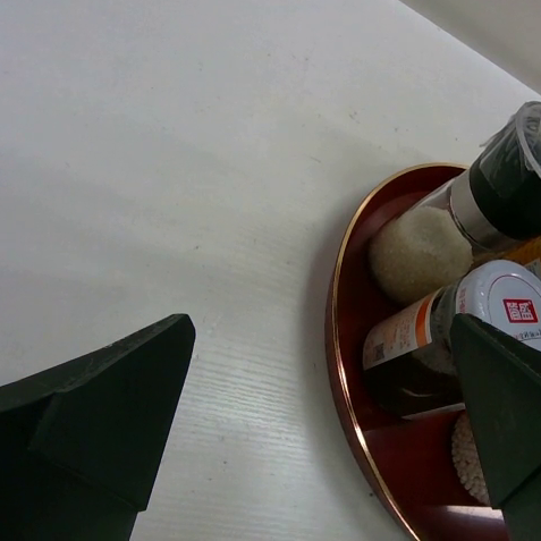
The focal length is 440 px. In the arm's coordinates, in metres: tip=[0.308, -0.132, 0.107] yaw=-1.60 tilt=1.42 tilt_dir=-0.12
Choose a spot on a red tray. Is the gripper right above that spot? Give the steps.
Red tray: at (404, 456)
Spot straight below the gripper: (229, 389)
Gap right in the image ≈ 0.104 m
Gap up in the image ≈ -0.025 m
Image right, in the arm's axes = (cos(yaw), sin(yaw)) = (cos(-1.60), sin(-1.60)) = (-0.029, -1.000)
Image up, in the arm's axes = (-sin(yaw), cos(yaw)) = (1.000, -0.029)
Move = gap right × image right + gap up × image up = 0.104 × (-0.029, -1.000) + (-0.025) × (1.000, -0.029) = (-0.028, -0.103) m
Target = tip + move = (0.308, -0.132) + (-0.028, -0.103) = (0.280, -0.235) m
Distance to move = √((-0.028)² + (-0.103)²) = 0.107 m
Lined up (within 0.02 m)? 0.107 ≥ 0.02, so no
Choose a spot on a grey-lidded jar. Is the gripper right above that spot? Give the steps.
Grey-lidded jar: at (538, 180)
Spot straight below the gripper: (229, 389)
Gap right in the image ≈ 0.085 m
Gap up in the image ≈ 0.070 m
Image right, in the arm's axes = (cos(yaw), sin(yaw)) = (cos(-1.60), sin(-1.60)) = (-0.029, -1.000)
Image up, in the arm's axes = (-sin(yaw), cos(yaw)) = (1.000, -0.029)
Move = gap right × image right + gap up × image up = 0.085 × (-0.029, -1.000) + 0.070 × (1.000, -0.029) = (0.068, -0.087) m
Target = tip + move = (0.308, -0.132) + (0.068, -0.087) = (0.376, -0.219) m
Distance to move = √(0.068² + (-0.087)²) = 0.110 m
Lined up (within 0.02 m)? 0.110 ≥ 0.02, so no
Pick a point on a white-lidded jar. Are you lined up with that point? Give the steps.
White-lidded jar: at (408, 368)
Spot straight below the gripper: (229, 389)
Gap right in the image ≈ 0.076 m
Gap up in the image ≈ 0.010 m
Image right, in the arm's axes = (cos(yaw), sin(yaw)) = (cos(-1.60), sin(-1.60)) = (-0.029, -1.000)
Image up, in the arm's axes = (-sin(yaw), cos(yaw)) = (1.000, -0.029)
Move = gap right × image right + gap up × image up = 0.076 × (-0.029, -1.000) + 0.010 × (1.000, -0.029) = (0.008, -0.076) m
Target = tip + move = (0.308, -0.132) + (0.008, -0.076) = (0.316, -0.208) m
Distance to move = √(0.008² + (-0.076)²) = 0.076 m
Lined up (within 0.02 m)? 0.076 ≥ 0.02, so no
